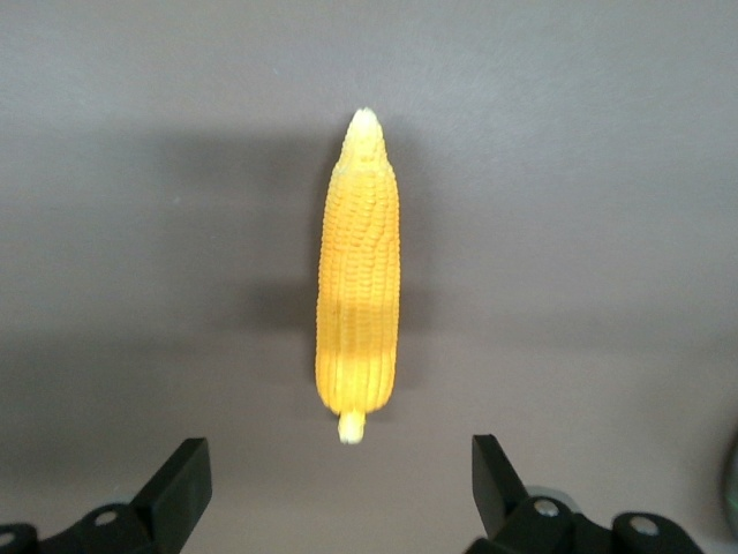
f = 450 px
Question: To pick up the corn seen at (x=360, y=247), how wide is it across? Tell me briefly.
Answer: 0.05 m, roughly.

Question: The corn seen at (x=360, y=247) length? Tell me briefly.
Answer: Approximately 0.21 m.

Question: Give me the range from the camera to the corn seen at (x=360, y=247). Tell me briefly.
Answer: It's 0.24 m away.

